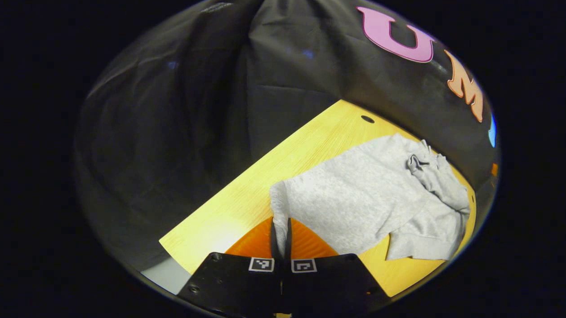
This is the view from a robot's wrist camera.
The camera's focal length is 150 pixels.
Measured in 3D, the distance from the spot at pixel (304, 182) to the spot at pixel (309, 116) is 48cm.
The spot at pixel (370, 235) sits 13cm from the camera.
The distance from the camera to the spot at pixel (309, 116) comes out to 60cm.
The spot at pixel (327, 263) appears at a camera distance of 6cm.
The image puts the spot at pixel (304, 182) at a depth of 19cm.
